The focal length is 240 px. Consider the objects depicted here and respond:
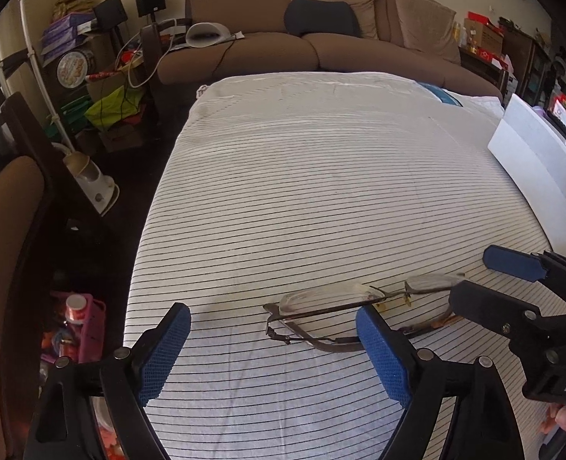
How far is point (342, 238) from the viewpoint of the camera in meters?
0.15

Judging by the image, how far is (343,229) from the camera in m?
0.15

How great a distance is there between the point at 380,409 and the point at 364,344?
39 millimetres

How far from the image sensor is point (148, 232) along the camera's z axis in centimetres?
15.3

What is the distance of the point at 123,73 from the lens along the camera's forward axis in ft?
2.19

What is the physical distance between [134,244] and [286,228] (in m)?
0.65

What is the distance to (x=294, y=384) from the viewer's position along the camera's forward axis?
0.318 ft

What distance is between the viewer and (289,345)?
0.359ft

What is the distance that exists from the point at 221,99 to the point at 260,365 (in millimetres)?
324

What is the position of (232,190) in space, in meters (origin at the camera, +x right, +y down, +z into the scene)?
(-0.038, -0.031, 0.176)

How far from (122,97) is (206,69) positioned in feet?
1.35

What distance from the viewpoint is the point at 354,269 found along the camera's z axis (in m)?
0.14

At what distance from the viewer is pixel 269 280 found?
13.2cm

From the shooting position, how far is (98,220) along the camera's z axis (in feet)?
1.91

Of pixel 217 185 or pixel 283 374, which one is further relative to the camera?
pixel 217 185

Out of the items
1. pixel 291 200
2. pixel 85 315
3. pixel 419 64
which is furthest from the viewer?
pixel 419 64

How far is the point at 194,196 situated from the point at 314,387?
0.503 ft

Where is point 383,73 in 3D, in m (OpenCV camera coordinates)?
(0.221, -0.342, 0.397)

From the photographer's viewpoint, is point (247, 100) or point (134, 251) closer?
point (247, 100)

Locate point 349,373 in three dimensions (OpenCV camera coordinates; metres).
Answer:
(0.034, 0.071, 0.099)

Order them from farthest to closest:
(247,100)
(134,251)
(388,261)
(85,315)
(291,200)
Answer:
1. (134,251)
2. (85,315)
3. (247,100)
4. (291,200)
5. (388,261)

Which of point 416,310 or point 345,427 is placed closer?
point 345,427

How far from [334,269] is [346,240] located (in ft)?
0.07
